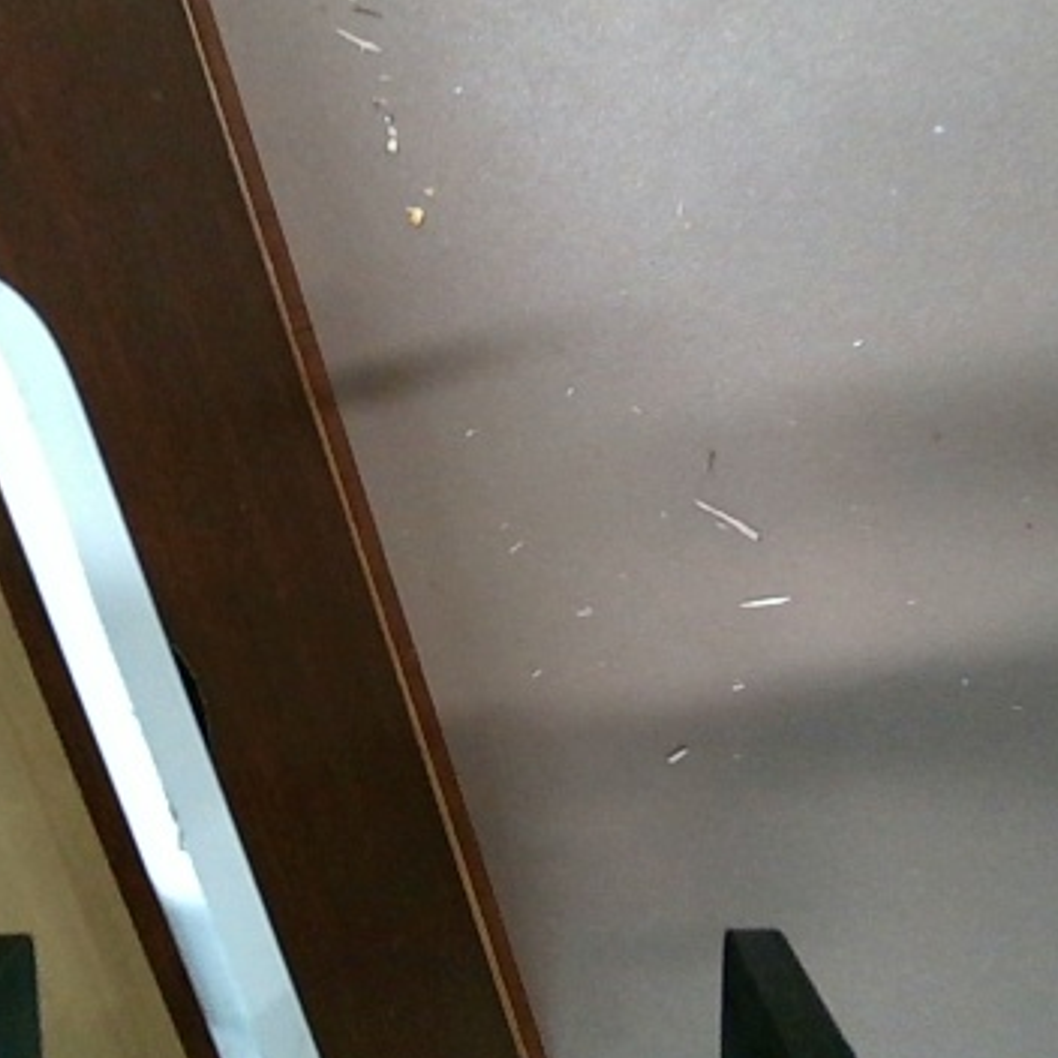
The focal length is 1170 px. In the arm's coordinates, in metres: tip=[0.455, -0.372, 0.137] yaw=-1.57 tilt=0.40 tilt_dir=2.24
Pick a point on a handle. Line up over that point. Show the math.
Handle: at (58, 524)
Going straight down, the gripper lands at: (591, 602)
Gap right in the image: about -0.037 m
Gap up in the image: about 0.067 m
Image right, in the arm's axes = (cos(yaw), sin(yaw)) = (cos(-1.57), sin(-1.57)) = (0.001, -1.000)
Image up, in the arm's axes = (-sin(yaw), cos(yaw)) = (1.000, 0.001)
Move = gap right * image right + gap up * image up = -0.037 * (0.001, -1.000) + 0.067 * (1.000, 0.001) = (0.067, 0.037) m
Goal = tip + move = (0.455, -0.372) + (0.067, 0.037) = (0.522, -0.335) m
Length of the move = sqrt(0.067^2 + 0.037^2) = 0.077 m
Already lined up (within 0.02 m)? 0.077 >= 0.02, so no
